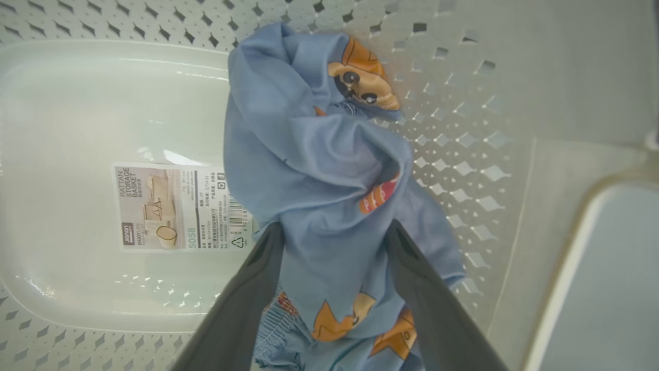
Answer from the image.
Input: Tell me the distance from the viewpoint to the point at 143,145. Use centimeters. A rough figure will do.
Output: I'd estimate 15 cm.
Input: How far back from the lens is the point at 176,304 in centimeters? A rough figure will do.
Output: Somewhere near 18 cm.
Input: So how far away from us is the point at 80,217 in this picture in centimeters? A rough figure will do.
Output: Depth: 15 cm.
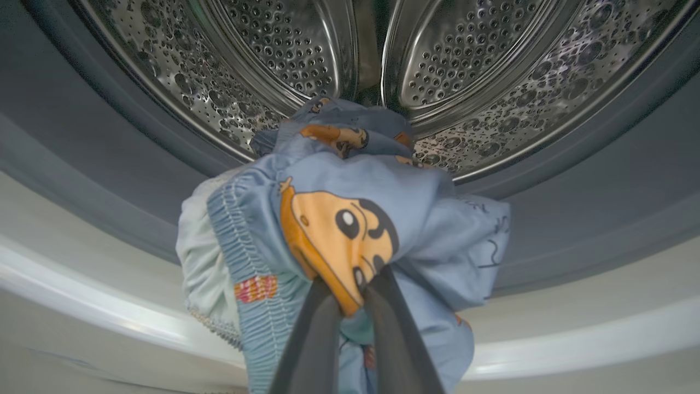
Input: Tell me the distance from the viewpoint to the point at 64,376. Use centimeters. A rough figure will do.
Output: I'd estimate 18 cm.
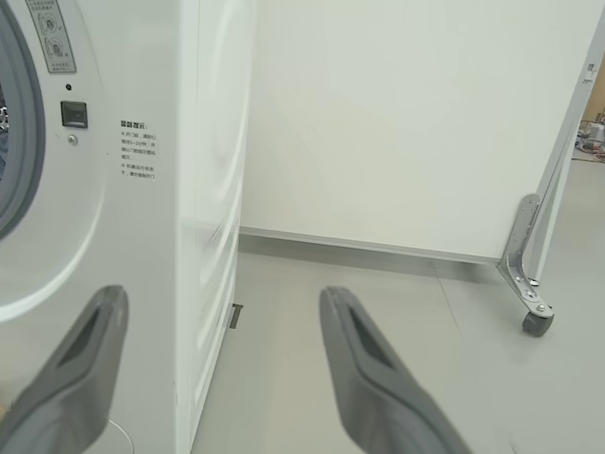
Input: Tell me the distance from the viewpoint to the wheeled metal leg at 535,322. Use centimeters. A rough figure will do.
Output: I'd estimate 103 cm.
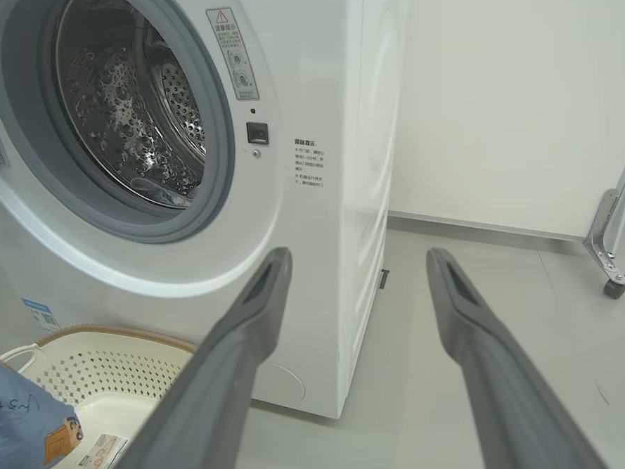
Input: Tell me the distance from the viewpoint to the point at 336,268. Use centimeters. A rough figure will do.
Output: I'd estimate 38 cm.
